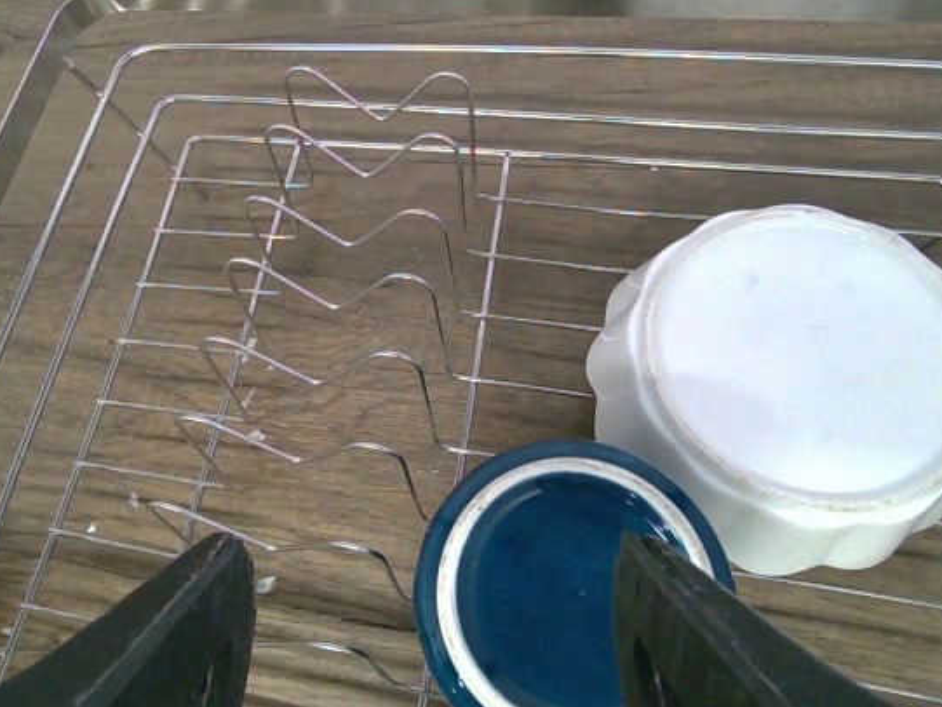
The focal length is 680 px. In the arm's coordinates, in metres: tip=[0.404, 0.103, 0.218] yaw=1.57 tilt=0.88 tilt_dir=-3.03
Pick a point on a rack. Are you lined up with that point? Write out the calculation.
Rack: at (342, 274)
Going straight down, the gripper lands at: (475, 608)
Error right in the picture ≈ -0.072 m
Error up in the picture ≈ 0.164 m
Picture right, in the arm's axes = (cos(yaw), sin(yaw)) = (cos(1.57), sin(1.57)) = (0.001, 1.000)
Picture up, in the arm's axes = (-sin(yaw), cos(yaw)) = (-1.000, 0.001)
Move = error right · picture right + error up · picture up = -0.072 · (0.001, 1.000) + 0.164 · (-1.000, 0.001) = (-0.164, -0.072) m
Target = tip + move = (0.404, 0.103) + (-0.164, -0.072) = (0.240, 0.031) m
Length of the move = √((-0.164)² + (-0.072)²) = 0.179 m
Lined up (within 0.02 m)? 0.179 ≥ 0.02, so no
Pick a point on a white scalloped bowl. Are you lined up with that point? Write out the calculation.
White scalloped bowl: at (786, 361)
Going straight down, the gripper lands at: (475, 608)
Error right in the picture ≈ 0.106 m
Error up in the picture ≈ 0.080 m
Picture right, in the arm's axes = (cos(yaw), sin(yaw)) = (cos(1.57), sin(1.57)) = (0.001, 1.000)
Picture up, in the arm's axes = (-sin(yaw), cos(yaw)) = (-1.000, 0.001)
Move = error right · picture right + error up · picture up = 0.106 · (0.001, 1.000) + 0.080 · (-1.000, 0.001) = (-0.080, 0.106) m
Target = tip + move = (0.404, 0.103) + (-0.080, 0.106) = (0.324, 0.209) m
Length of the move = √((-0.080)² + 0.106²) = 0.133 m
Lined up (within 0.02 m)? 0.133 ≥ 0.02, so no
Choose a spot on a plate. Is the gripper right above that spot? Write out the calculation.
Plate: at (519, 549)
Going straight down, the gripper lands at: (475, 608)
Error right in the picture ≈ 0.011 m
Error up in the picture ≈ 0.014 m
Picture right, in the arm's axes = (cos(yaw), sin(yaw)) = (cos(1.57), sin(1.57)) = (0.001, 1.000)
Picture up, in the arm's axes = (-sin(yaw), cos(yaw)) = (-1.000, 0.001)
Move = error right · picture right + error up · picture up = 0.011 · (0.001, 1.000) + 0.014 · (-1.000, 0.001) = (-0.014, 0.011) m
Target = tip + move = (0.404, 0.103) + (-0.014, 0.011) = (0.390, 0.114) m
Length of the move = √((-0.014)² + 0.011²) = 0.018 m
Lined up (within 0.02 m)? 0.018 < 0.02, so yes
